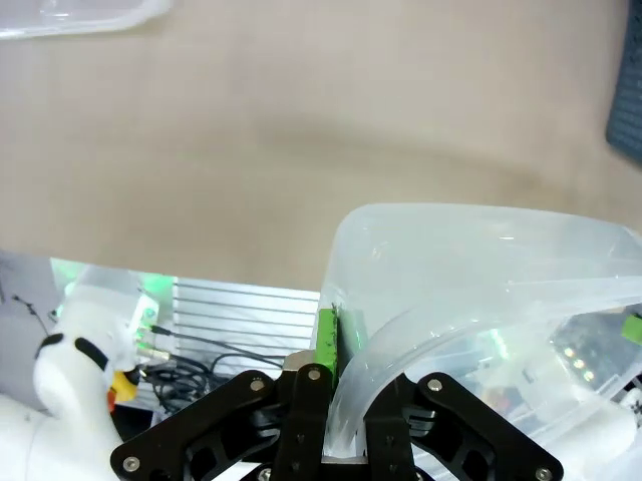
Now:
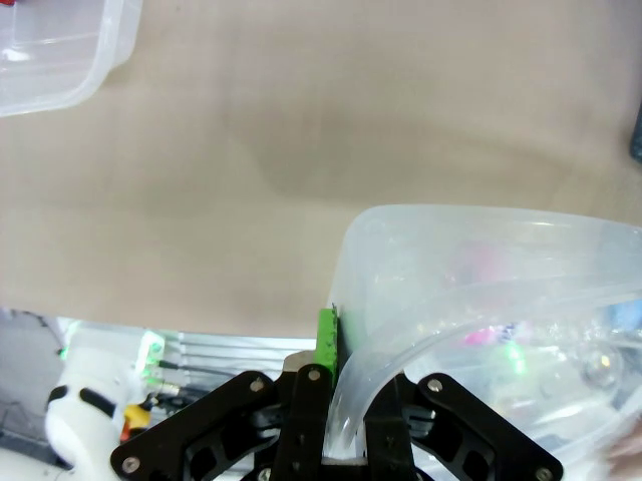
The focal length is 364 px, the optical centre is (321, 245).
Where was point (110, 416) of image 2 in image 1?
[102, 369]
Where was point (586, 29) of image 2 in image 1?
[559, 19]
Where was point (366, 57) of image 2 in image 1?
[366, 29]
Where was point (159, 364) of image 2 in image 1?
[152, 329]
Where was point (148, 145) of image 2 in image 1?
[174, 92]
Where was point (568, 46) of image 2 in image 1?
[542, 33]
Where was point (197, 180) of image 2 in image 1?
[213, 125]
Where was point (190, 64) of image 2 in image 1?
[218, 25]
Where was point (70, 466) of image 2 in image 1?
[55, 414]
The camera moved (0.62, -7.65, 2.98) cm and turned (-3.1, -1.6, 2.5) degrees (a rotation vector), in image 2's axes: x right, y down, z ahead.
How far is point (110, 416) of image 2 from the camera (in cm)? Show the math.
In image 1: (102, 369)
Lens distortion: too large to triangulate
Depth by eye ≈ 39.7 cm
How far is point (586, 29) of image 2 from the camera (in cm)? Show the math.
In image 1: (559, 19)
Lens distortion: too large to triangulate
Depth by eye ≈ 26.1 cm
